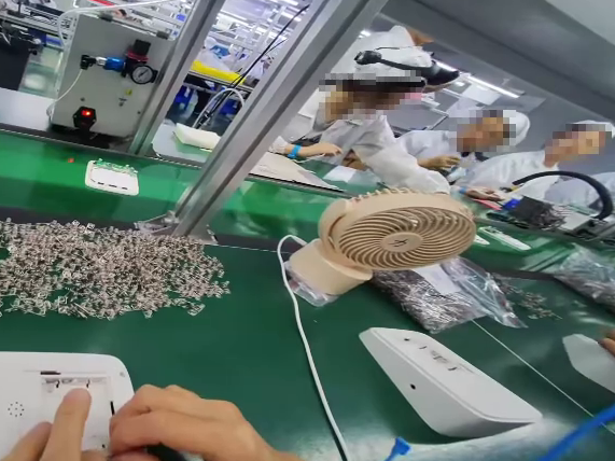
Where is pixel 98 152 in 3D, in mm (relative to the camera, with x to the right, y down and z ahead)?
(-410, -220, 629)

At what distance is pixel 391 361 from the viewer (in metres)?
0.450

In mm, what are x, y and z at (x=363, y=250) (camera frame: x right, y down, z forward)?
(58, 30, 496)

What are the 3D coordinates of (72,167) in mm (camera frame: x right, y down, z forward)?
(-479, -184, 627)

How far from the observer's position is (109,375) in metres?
0.223

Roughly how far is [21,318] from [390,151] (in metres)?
1.419

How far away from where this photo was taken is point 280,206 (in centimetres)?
156.8

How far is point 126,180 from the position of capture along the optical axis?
1.717 feet

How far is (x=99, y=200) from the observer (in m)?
0.705

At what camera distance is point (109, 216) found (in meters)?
0.748

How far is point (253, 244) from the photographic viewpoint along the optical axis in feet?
1.885

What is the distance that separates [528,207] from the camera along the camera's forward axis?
6.756 ft

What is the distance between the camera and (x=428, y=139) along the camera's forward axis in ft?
6.924

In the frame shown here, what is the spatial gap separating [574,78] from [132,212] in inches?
40.30
